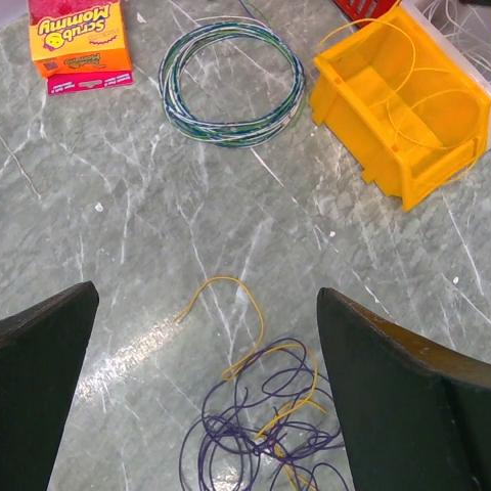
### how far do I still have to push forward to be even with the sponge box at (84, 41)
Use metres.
Something like 0.376 metres.

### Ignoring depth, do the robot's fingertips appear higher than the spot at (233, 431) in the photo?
Yes.

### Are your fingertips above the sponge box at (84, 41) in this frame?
No.

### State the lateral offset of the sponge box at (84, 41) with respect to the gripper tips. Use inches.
About 5.9 inches to the left.

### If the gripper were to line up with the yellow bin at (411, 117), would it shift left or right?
Right, that's it.

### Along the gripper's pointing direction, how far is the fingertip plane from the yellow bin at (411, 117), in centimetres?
Approx. 34.5 centimetres.

